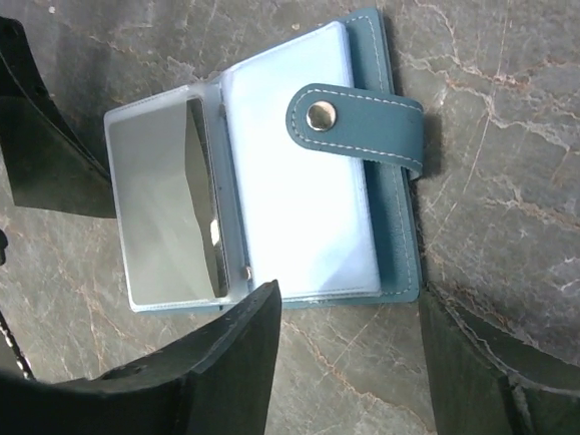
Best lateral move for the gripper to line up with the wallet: left.
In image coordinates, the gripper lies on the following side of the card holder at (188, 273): right.
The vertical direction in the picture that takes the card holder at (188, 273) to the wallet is up.
